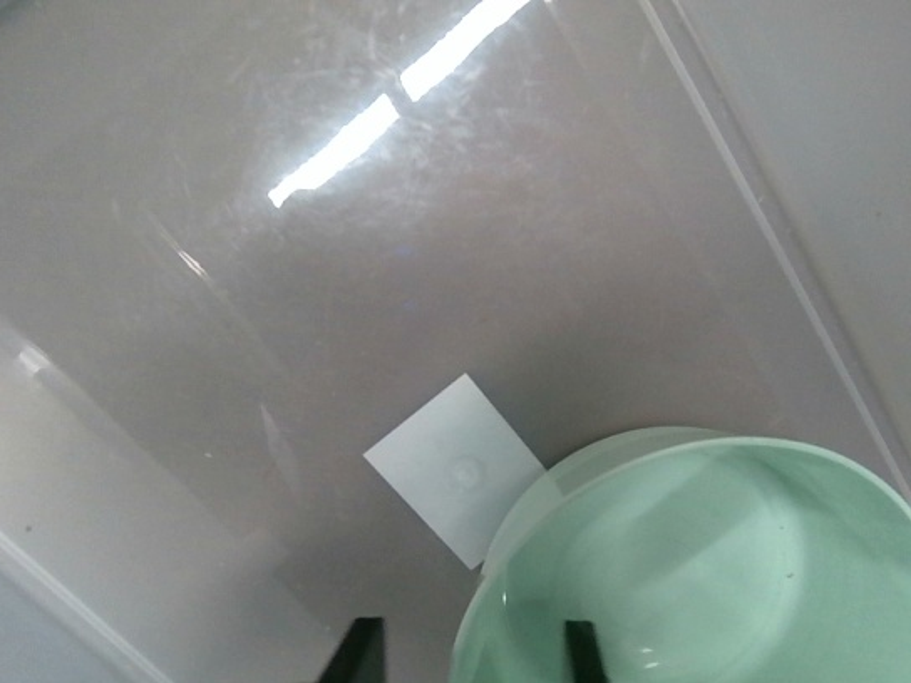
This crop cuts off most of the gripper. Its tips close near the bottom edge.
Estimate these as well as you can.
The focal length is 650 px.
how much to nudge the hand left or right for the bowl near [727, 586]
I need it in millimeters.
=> 75 mm right.
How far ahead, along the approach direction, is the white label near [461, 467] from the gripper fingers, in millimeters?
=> 16 mm or so.
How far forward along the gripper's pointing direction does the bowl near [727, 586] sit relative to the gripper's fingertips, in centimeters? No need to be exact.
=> Approx. 3 cm.
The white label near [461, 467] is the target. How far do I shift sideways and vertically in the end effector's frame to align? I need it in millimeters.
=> It's 4 mm left and 45 mm up in the gripper's frame.
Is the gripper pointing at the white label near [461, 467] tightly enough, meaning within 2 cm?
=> no
